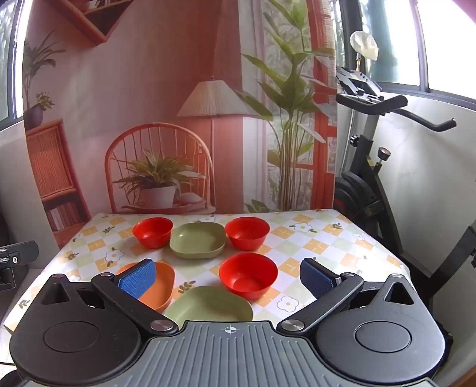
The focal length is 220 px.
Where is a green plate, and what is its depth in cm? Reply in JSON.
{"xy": [198, 240], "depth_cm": 63.3}
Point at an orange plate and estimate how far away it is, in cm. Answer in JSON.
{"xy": [162, 286], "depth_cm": 46.7}
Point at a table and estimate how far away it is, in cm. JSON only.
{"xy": [327, 238], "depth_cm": 61.2}
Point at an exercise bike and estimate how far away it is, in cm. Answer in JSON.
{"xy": [372, 185], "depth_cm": 78.1}
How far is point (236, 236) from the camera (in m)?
0.64
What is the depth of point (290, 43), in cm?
63.3
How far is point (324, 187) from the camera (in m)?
0.89
